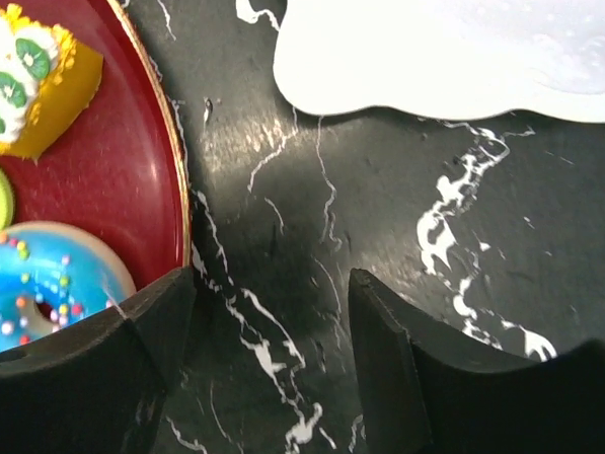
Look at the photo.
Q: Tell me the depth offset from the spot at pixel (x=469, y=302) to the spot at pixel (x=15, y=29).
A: -2.5 in
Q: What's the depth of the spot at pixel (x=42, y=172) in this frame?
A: 6.9 in
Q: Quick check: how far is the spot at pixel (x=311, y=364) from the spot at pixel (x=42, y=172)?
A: 5.5 in
